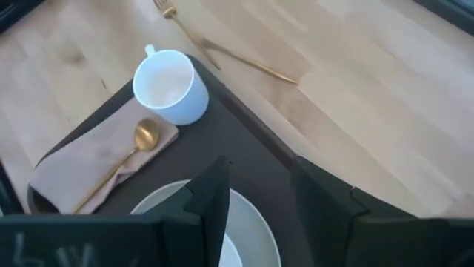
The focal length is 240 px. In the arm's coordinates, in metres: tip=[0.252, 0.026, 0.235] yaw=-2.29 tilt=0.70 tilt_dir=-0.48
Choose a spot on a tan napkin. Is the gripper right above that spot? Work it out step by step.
Tan napkin: at (69, 171)
Where the gripper would land: (277, 199)
Error right in the image ~ -0.328 m
Error up in the image ~ 0.041 m
Image right, in the arm's axes = (cos(yaw), sin(yaw)) = (cos(-2.29), sin(-2.29)) = (-0.659, -0.752)
Image up, in the arm's axes = (-sin(yaw), cos(yaw)) = (0.752, -0.659)
Move = error right * image right + error up * image up = -0.328 * (-0.659, -0.752) + 0.041 * (0.752, -0.659) = (0.247, 0.220) m
Goal = tip + move = (0.252, 0.026) + (0.247, 0.220) = (0.499, 0.246) m
Distance to move = sqrt(0.247**2 + 0.220**2) = 0.331 m
Lined up (within 0.02 m)? 0.331 >= 0.02, so no
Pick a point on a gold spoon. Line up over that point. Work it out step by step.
Gold spoon: at (147, 130)
Where the gripper would land: (277, 199)
Error right in the image ~ -0.199 m
Error up in the image ~ 0.103 m
Image right, in the arm's axes = (cos(yaw), sin(yaw)) = (cos(-2.29), sin(-2.29)) = (-0.659, -0.752)
Image up, in the arm's axes = (-sin(yaw), cos(yaw)) = (0.752, -0.659)
Move = error right * image right + error up * image up = -0.199 * (-0.659, -0.752) + 0.103 * (0.752, -0.659) = (0.209, 0.082) m
Goal = tip + move = (0.252, 0.026) + (0.209, 0.082) = (0.461, 0.108) m
Distance to move = sqrt(0.209**2 + 0.082**2) = 0.225 m
Lined up before moving (within 0.02 m)? 0.225 >= 0.02, so no
